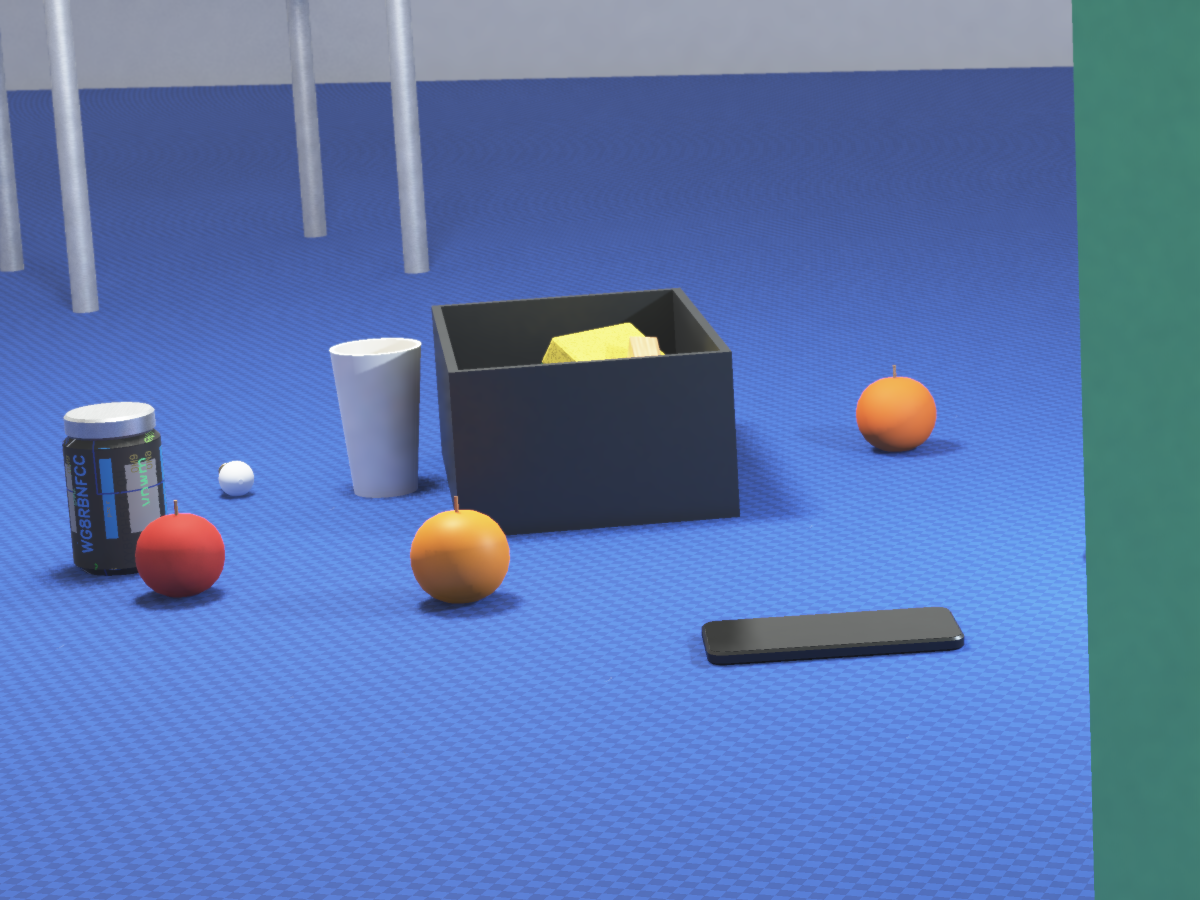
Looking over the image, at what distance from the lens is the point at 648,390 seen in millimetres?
2119

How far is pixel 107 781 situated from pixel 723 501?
0.638m

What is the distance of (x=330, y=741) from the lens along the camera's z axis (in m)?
1.677

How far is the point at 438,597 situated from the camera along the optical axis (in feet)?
6.371

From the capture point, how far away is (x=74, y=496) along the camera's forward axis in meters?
2.076

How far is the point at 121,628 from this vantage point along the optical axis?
1.943 m

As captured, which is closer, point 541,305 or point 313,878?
point 313,878

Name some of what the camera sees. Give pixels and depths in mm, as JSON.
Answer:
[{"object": "jar", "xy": [112, 483], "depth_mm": 2062}, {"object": "cup", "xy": [380, 413], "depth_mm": 2253}]

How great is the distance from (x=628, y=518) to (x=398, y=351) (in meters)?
0.237

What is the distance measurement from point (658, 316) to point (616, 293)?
39mm

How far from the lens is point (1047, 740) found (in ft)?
5.263

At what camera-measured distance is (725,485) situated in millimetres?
2138

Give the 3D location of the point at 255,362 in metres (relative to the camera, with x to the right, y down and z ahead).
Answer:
(-0.330, -0.084, 2.879)

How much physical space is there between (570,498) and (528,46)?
3.704 m

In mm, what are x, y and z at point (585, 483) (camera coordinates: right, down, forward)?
(-10, 24, 2128)

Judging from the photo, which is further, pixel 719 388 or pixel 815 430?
pixel 815 430

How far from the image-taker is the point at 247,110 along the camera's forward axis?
545.0cm

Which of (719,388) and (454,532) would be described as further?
(719,388)
